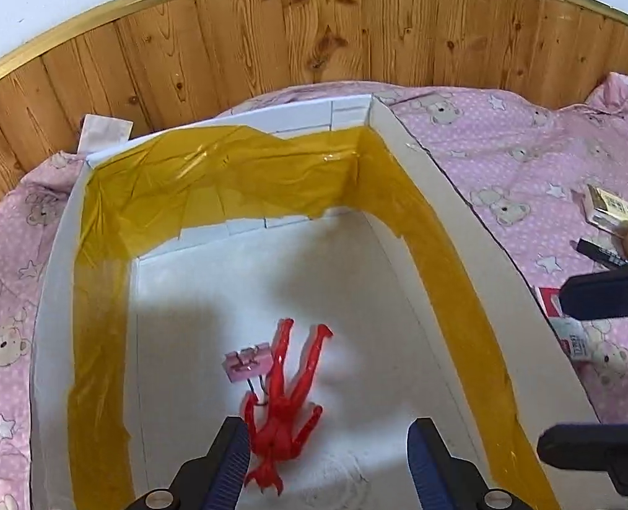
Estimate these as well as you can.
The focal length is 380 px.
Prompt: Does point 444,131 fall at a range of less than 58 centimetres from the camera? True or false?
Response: true

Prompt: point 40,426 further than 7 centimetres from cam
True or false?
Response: true

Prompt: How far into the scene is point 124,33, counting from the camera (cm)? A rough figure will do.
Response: 33

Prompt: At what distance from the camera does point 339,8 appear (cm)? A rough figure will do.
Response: 38

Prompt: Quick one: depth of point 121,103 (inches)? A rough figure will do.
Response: 15

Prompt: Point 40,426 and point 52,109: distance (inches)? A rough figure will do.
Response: 16

